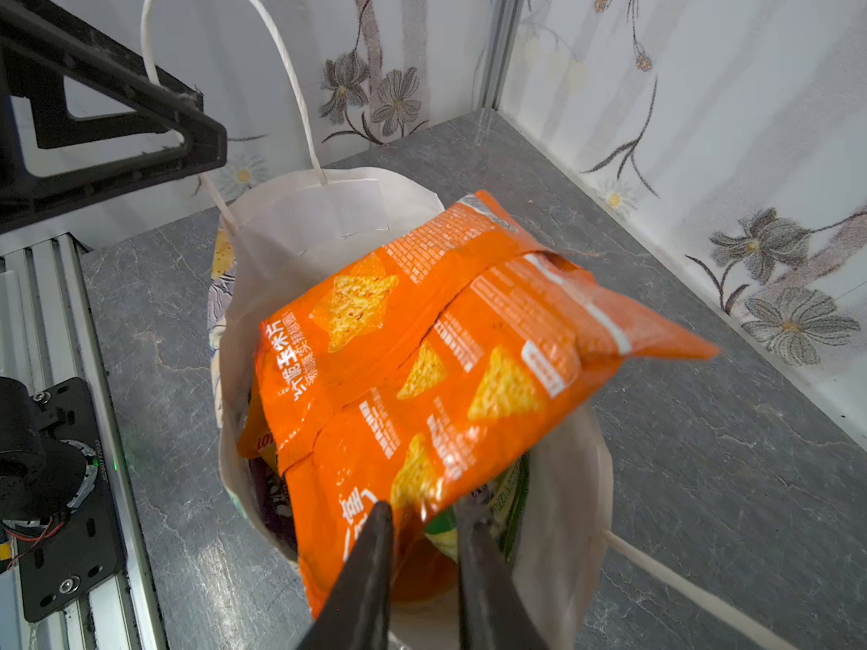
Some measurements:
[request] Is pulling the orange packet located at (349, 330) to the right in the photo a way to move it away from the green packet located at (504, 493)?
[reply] no
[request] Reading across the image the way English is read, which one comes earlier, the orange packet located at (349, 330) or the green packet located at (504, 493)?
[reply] the orange packet
